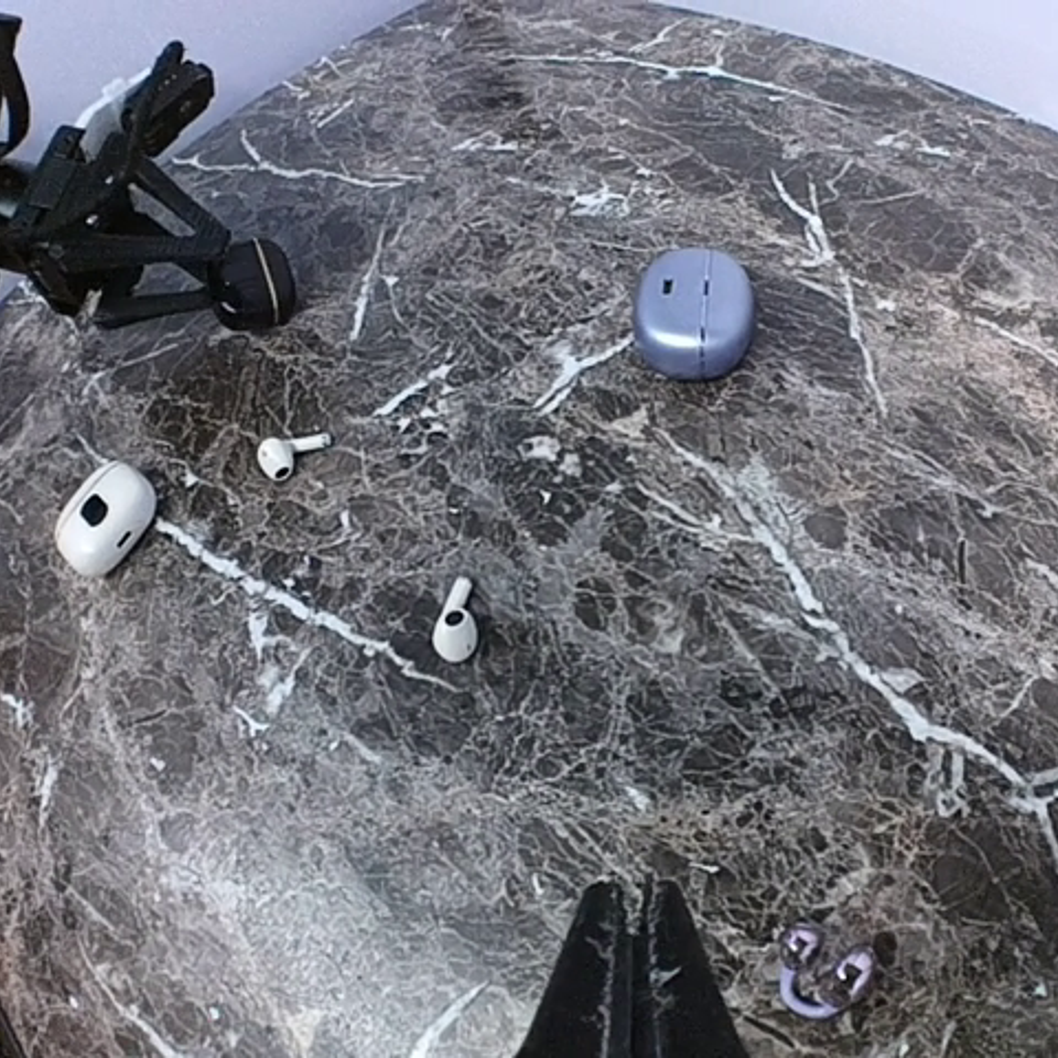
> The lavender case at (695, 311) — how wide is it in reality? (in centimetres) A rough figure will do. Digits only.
5
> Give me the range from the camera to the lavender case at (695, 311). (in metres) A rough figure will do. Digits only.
0.28
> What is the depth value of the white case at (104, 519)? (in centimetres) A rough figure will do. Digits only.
27
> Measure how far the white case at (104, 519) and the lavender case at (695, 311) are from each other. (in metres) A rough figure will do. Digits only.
0.26
